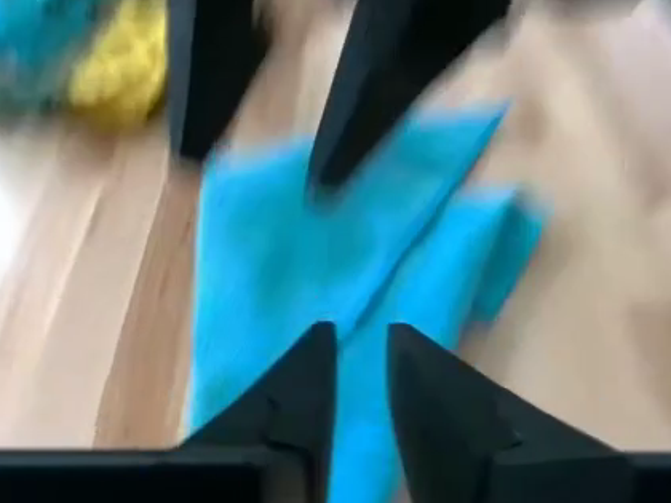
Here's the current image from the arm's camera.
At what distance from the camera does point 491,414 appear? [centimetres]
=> 6.6 centimetres
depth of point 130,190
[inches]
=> 14.3 inches
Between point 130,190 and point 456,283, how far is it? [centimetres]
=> 23.4 centimetres
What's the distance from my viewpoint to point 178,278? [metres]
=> 0.311 metres
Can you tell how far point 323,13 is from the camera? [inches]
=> 20.0 inches
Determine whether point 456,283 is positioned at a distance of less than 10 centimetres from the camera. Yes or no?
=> no
